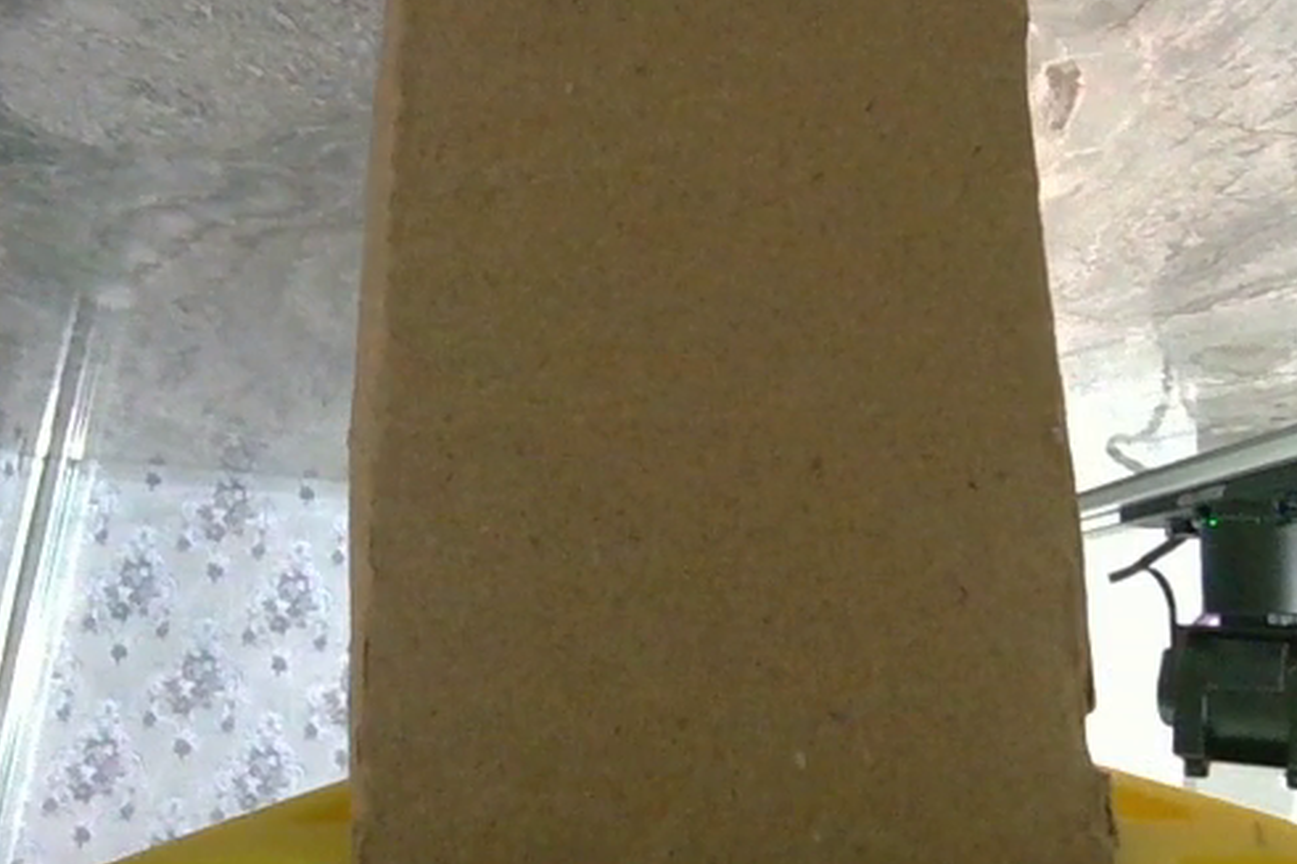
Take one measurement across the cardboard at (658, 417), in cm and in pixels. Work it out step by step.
Physical size ≈ 5.0 cm
Endpoints: (357, 417), (1060, 417)
Size in pixels = 1060 - 357 = 703 px
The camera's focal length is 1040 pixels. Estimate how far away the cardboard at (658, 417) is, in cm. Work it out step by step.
Depth = focal length * physical size / size in pixels = 1040 * 5.0 / 703 = 7.4 cm
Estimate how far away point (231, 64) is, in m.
0.20
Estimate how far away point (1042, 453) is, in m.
0.07
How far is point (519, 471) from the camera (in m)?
0.07
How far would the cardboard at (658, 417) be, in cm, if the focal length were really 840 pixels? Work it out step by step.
Depth = focal length * physical size / size in pixels = 840 * 5.0 / 703 = 6.0 cm
